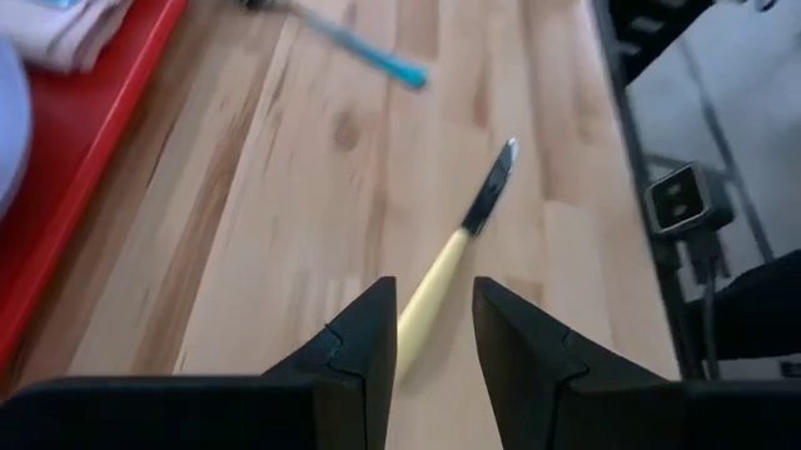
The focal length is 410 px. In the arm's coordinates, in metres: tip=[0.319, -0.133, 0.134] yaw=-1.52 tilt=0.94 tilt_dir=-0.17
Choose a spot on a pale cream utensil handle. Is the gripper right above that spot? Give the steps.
Pale cream utensil handle: at (418, 316)
Where the gripper would land: (354, 389)
Gap right in the picture ≈ 0.032 m
Gap up in the picture ≈ 0.038 m
Picture right, in the arm's axes = (cos(yaw), sin(yaw)) = (cos(-1.52), sin(-1.52)) = (0.051, -0.999)
Picture up, in the arm's axes = (-sin(yaw), cos(yaw)) = (0.999, 0.051)
Move = gap right × picture right + gap up × picture up = 0.032 × (0.051, -0.999) + 0.038 × (0.999, 0.051) = (0.040, -0.030) m
Target = tip + move = (0.319, -0.133) + (0.040, -0.030) = (0.359, -0.163) m
Distance to move = √(0.040² + (-0.030)²) = 0.050 m
Lined up (within 0.02 m)? 0.050 ≥ 0.02, so no
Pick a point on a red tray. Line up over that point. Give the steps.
Red tray: at (84, 104)
Where the gripper would land: (354, 389)
Gap right in the picture ≈ -0.179 m
Gap up in the picture ≈ 0.152 m
Picture right, in the arm's axes = (cos(yaw), sin(yaw)) = (cos(-1.52), sin(-1.52)) = (0.051, -0.999)
Picture up, in the arm's axes = (-sin(yaw), cos(yaw)) = (0.999, 0.051)
Move = gap right × picture right + gap up × picture up = -0.179 × (0.051, -0.999) + 0.152 × (0.999, 0.051) = (0.143, 0.187) m
Target = tip + move = (0.319, -0.133) + (0.143, 0.187) = (0.462, 0.054) m
Distance to move = √(0.143² + 0.187²) = 0.235 m
Already lined up (within 0.02 m)? 0.235 ≥ 0.02, so no
